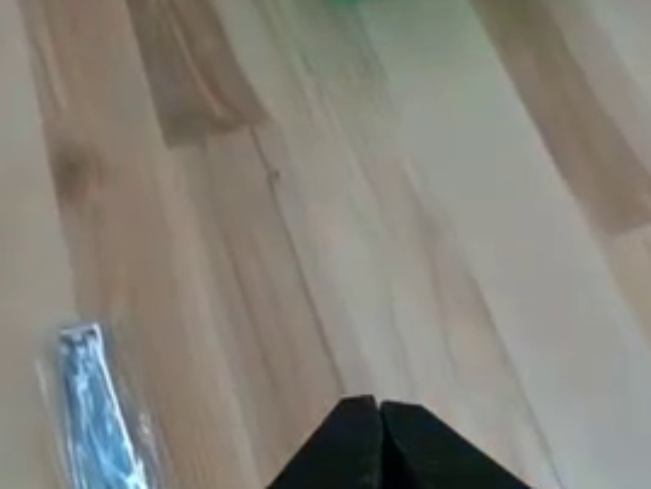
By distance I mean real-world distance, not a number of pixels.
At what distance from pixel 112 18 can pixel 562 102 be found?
18.2cm

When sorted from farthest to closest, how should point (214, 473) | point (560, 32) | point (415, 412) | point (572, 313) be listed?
point (560, 32) > point (572, 313) > point (214, 473) > point (415, 412)

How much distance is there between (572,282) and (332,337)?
3.25 inches

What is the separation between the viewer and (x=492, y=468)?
8.0cm

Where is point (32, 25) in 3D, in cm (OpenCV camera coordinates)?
(-12.1, -9.0, 32.5)

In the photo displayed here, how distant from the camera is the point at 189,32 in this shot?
320 mm

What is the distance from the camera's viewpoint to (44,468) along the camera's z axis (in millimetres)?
239

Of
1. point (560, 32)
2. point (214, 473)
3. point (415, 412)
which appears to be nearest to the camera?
point (415, 412)

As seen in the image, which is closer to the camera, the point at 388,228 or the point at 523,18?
the point at 388,228

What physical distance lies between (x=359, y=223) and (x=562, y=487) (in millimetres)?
109

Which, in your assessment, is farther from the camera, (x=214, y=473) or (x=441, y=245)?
(x=441, y=245)

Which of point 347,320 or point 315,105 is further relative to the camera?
point 315,105

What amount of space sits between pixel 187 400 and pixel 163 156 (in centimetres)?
9.5

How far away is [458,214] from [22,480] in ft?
0.554

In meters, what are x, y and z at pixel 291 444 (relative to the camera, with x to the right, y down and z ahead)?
(-0.011, 0.062, 0.241)

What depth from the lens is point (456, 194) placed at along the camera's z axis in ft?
0.923

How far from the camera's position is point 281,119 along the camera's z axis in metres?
0.299

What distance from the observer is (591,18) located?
31.7 centimetres

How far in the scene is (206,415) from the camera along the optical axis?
246mm

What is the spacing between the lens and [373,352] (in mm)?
255

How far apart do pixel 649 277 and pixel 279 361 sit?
0.416ft

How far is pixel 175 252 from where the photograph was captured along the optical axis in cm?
27.4

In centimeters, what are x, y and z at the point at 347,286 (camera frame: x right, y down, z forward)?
(0.7, 1.5, 26.6)
